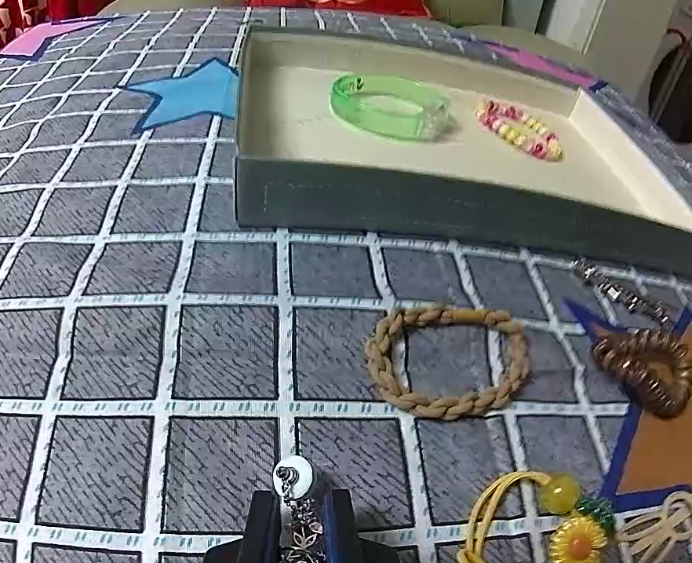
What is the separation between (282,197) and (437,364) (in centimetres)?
9.1

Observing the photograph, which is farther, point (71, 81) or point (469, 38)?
point (469, 38)

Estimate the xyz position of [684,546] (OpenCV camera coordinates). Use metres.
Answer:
(0.136, 0.092, 0.133)

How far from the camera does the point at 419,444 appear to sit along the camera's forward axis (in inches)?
5.79

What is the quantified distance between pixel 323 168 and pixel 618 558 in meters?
0.181

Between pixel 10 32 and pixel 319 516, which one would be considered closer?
pixel 319 516

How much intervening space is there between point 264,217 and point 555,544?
16.7 centimetres

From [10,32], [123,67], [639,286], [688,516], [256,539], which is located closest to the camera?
[256,539]

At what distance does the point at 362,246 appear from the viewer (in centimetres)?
21.0

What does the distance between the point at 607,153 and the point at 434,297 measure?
10.69 inches

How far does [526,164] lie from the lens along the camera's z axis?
297 millimetres

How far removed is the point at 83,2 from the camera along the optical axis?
2.434 feet

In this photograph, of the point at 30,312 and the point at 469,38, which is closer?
the point at 30,312

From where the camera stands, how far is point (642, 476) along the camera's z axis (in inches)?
6.00

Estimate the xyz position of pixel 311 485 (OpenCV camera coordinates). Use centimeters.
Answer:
(-0.9, 5.5, 12.2)

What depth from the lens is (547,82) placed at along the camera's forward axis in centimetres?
37.9

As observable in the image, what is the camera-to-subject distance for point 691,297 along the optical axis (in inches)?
9.78

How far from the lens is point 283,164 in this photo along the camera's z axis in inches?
7.33

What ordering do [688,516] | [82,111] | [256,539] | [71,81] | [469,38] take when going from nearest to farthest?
[256,539] < [688,516] < [82,111] < [71,81] < [469,38]

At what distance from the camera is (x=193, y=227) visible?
0.202 m

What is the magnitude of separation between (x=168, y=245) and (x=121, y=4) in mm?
768

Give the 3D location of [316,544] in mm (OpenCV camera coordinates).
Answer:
(-7, 66, 110)

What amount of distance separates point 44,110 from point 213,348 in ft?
0.818
